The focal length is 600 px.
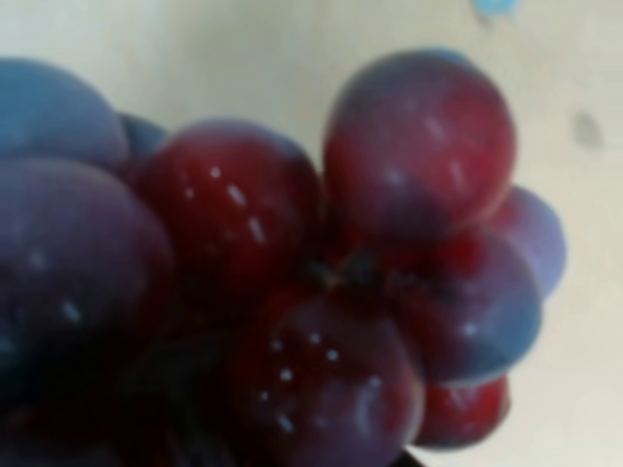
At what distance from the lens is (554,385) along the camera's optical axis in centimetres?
27.7

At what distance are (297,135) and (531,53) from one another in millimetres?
123

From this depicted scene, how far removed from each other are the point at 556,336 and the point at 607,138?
9.9cm

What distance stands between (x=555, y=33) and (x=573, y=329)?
145 millimetres

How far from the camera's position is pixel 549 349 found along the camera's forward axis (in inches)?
10.99

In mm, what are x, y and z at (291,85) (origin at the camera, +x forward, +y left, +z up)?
(290, 12, 78)

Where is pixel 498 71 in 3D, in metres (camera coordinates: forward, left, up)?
(0.297, -0.090, 0.086)

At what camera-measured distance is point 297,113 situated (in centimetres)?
28.8

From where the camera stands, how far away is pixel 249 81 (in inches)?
11.37

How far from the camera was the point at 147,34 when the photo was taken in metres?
0.287

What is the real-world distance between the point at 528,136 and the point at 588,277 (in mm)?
73

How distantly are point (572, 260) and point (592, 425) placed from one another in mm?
76

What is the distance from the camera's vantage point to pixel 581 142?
29.3 centimetres

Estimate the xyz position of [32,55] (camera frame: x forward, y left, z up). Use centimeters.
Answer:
(28.5, 13.5, 9.0)

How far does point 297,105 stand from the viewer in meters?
0.289

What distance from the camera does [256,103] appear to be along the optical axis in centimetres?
28.8

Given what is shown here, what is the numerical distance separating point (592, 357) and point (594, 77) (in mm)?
136

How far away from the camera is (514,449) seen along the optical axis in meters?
0.272
